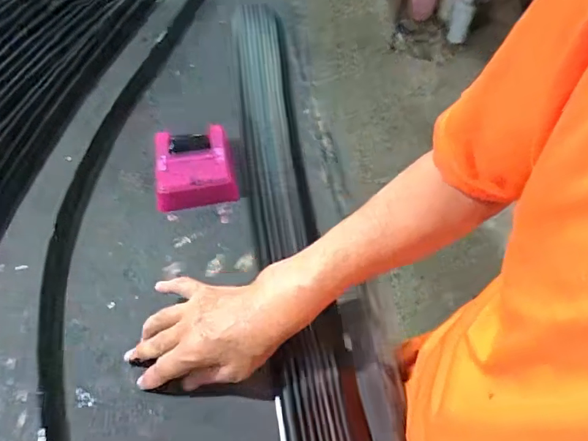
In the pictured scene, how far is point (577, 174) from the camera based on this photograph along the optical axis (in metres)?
0.248

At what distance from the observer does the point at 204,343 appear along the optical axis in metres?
0.409

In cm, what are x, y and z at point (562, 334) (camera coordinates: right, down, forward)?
(14.5, 6.1, 25.1)

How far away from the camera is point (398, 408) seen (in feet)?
1.500

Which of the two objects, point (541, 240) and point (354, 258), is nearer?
point (541, 240)

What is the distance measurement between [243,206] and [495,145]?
1.056ft

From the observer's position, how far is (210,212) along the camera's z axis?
0.584 metres

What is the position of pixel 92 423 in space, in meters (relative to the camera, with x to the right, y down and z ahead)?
(-0.187, 0.189, 0.433)

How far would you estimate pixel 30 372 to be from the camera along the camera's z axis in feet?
1.549

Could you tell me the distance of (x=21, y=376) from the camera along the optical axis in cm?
46.9

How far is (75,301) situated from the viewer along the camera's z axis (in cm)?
51.7

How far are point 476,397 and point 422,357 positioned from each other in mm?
141

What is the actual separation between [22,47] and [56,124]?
0.196m

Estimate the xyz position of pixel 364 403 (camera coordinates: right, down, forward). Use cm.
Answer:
(6.8, 17.8, 45.3)

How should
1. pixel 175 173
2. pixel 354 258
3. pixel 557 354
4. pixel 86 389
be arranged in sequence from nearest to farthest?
pixel 557 354
pixel 354 258
pixel 86 389
pixel 175 173

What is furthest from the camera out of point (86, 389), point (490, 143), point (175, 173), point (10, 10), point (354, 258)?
point (10, 10)

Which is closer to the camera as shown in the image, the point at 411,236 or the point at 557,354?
the point at 557,354

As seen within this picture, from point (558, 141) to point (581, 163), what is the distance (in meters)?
0.020

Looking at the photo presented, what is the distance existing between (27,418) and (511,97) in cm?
50.8

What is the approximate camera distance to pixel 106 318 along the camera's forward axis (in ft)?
1.658

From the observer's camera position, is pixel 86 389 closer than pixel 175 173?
Yes

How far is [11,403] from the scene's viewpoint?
1.483 feet

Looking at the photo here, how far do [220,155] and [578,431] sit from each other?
0.469 metres
